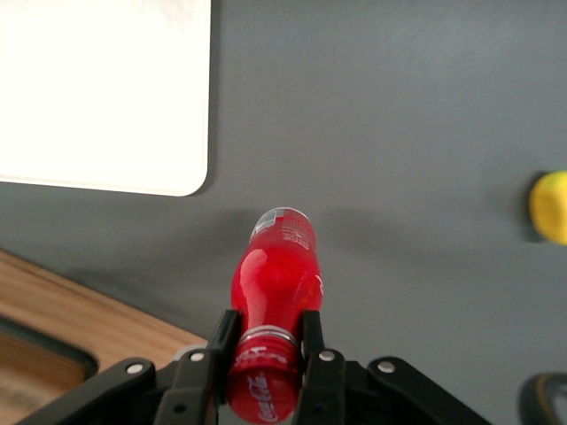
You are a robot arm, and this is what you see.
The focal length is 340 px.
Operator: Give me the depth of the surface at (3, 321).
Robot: 11.8 inches
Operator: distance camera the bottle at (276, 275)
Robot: 6.4 inches
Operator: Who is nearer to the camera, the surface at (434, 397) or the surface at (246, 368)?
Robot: the surface at (434, 397)
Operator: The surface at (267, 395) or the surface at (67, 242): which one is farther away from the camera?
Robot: the surface at (67, 242)
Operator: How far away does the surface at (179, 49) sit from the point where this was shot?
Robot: 13.9 inches
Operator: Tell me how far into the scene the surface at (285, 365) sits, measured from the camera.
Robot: 4.5 inches
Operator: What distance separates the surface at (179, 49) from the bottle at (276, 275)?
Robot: 11.6 inches
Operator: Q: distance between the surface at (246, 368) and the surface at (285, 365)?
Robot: 0.5 inches
